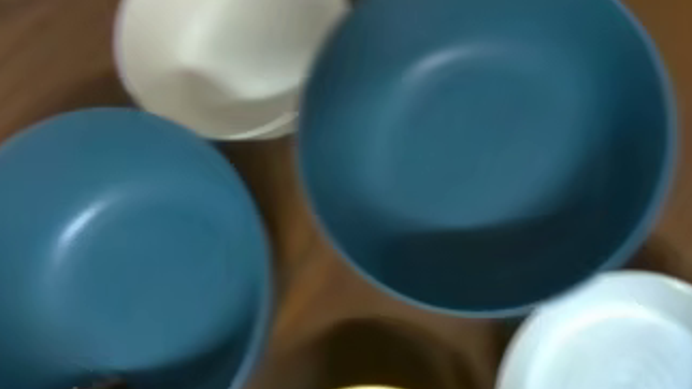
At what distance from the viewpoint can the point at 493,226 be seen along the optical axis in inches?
13.95

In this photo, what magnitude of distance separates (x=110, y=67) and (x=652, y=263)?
12.67 inches

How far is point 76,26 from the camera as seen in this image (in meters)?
0.440

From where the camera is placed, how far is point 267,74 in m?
0.402

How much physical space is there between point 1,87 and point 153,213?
12.9cm

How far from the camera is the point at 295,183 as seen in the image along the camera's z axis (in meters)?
0.388

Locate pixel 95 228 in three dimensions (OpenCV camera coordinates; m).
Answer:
(-0.134, 0.019, 0.409)

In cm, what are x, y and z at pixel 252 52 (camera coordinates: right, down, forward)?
(-5.1, -8.0, 40.7)

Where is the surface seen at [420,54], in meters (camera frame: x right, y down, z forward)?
(0.040, -0.073, 0.363)

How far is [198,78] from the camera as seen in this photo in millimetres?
411

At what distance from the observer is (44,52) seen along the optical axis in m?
0.442

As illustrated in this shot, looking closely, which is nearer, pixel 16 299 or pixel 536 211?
pixel 536 211

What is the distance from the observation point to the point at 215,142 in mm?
405

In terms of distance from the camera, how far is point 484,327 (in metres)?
0.348

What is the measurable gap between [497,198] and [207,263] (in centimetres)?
15.9

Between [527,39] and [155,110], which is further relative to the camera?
[155,110]

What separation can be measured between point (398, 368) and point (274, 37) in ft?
0.641

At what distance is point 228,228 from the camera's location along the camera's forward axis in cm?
38.8

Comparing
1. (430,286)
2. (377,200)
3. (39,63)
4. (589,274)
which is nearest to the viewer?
(589,274)

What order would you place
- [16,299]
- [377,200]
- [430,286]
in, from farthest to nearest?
[16,299], [377,200], [430,286]

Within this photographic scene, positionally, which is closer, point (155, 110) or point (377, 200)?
point (377, 200)

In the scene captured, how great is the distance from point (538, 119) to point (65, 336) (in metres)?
0.274

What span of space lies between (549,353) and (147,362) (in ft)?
0.688
